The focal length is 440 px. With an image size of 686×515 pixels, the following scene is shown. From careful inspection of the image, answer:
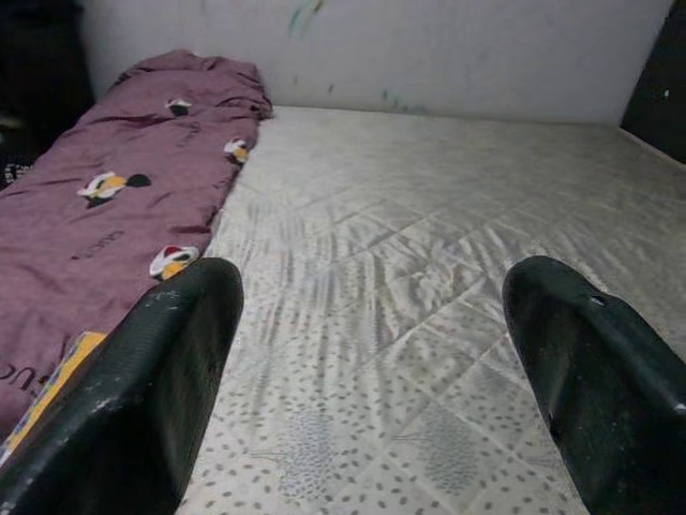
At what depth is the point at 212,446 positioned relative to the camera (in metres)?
0.459

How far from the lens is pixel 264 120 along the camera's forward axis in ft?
4.355

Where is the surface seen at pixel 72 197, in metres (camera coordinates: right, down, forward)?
(-0.531, -0.119, 0.837)

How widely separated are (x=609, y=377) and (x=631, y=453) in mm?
10

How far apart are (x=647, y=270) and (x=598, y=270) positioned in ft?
0.331

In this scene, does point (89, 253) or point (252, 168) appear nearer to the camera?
point (89, 253)

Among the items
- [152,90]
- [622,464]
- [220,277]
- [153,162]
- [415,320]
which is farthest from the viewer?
[152,90]

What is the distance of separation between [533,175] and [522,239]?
0.357m

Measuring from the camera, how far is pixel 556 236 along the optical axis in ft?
2.881

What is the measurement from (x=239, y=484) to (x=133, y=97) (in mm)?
1113

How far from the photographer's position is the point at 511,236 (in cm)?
86.4

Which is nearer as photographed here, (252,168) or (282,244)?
(282,244)

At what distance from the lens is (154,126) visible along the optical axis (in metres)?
1.114

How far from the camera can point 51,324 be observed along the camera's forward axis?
0.544m

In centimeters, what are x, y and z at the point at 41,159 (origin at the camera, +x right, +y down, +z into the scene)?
(-67.6, -22.2, 95.6)

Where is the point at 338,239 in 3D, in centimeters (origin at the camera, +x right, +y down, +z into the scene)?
(-1.5, -3.5, 80.7)

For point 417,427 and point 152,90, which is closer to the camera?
point 417,427

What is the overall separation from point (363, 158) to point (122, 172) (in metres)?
0.572

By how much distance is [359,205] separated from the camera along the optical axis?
0.923 meters

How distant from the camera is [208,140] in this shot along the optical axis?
1087 mm

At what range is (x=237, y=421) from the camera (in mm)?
486

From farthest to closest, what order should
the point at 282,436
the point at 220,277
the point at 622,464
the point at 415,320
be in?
the point at 415,320 → the point at 282,436 → the point at 220,277 → the point at 622,464

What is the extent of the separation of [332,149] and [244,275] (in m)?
0.586
